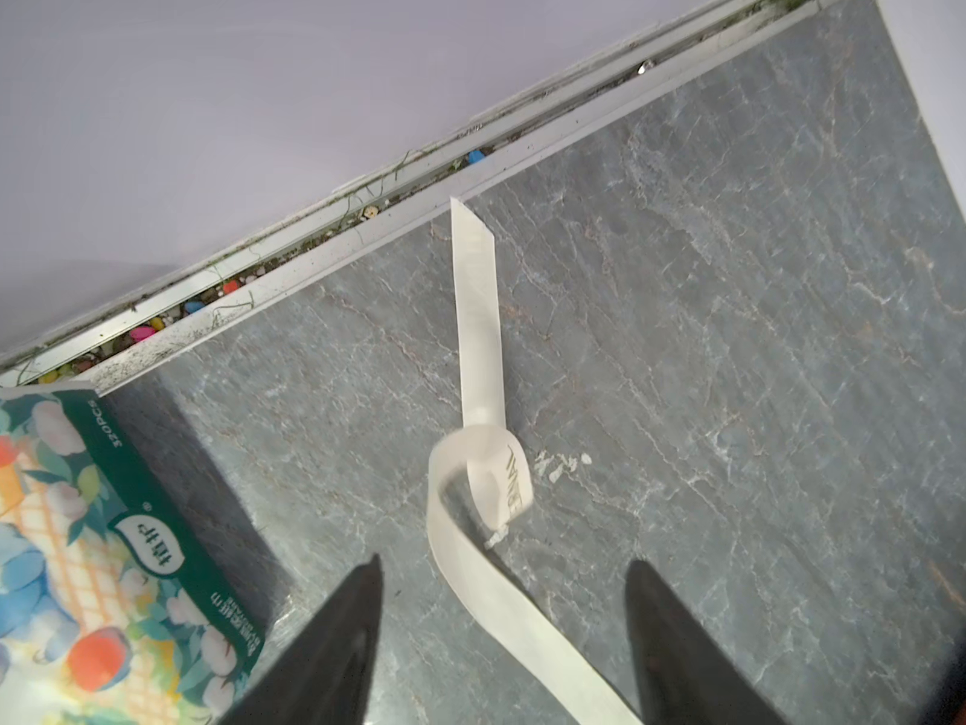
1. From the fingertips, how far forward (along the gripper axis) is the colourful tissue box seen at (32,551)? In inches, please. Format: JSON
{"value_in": 1.4}
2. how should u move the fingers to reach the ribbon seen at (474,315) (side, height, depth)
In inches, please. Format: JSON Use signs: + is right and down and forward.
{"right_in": -0.3, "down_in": 0.0, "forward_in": 6.4}
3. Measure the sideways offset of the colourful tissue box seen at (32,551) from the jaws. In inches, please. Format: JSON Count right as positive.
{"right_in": -6.0}
